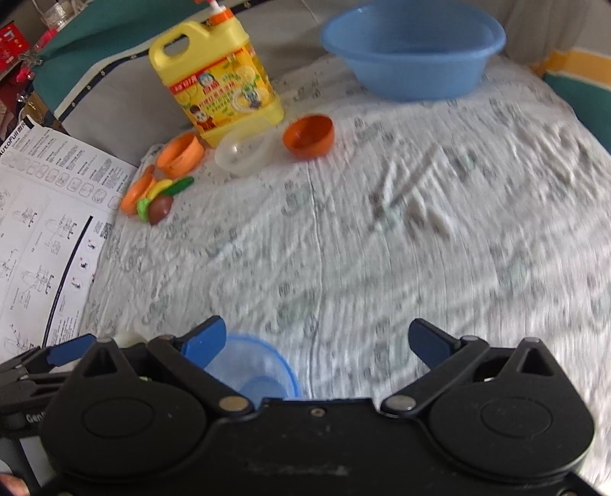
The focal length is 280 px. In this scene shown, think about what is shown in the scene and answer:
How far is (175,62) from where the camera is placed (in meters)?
0.31

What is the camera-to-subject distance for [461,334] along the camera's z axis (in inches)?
7.41

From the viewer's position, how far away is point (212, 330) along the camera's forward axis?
0.11 metres

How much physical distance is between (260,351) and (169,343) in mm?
164

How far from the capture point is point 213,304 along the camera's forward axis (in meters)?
0.29

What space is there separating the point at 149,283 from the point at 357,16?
54.6 centimetres

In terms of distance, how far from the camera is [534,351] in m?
0.07

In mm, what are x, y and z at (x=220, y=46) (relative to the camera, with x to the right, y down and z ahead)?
(-133, -286, 302)

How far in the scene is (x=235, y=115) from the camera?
399 mm

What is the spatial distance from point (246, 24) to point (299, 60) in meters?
0.14

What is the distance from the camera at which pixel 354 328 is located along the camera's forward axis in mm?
223

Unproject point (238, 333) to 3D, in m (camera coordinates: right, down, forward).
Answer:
(-0.074, 0.078, 0.257)

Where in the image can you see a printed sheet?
(42, 225)

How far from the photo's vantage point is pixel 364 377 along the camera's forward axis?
20.0 cm

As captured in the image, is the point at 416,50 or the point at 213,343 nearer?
the point at 213,343

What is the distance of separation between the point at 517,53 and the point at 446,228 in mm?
479

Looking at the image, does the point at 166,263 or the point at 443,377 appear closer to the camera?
the point at 443,377

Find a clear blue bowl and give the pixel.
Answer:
(264, 372)

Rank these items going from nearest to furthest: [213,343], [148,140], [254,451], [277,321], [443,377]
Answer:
1. [254,451]
2. [443,377]
3. [213,343]
4. [277,321]
5. [148,140]
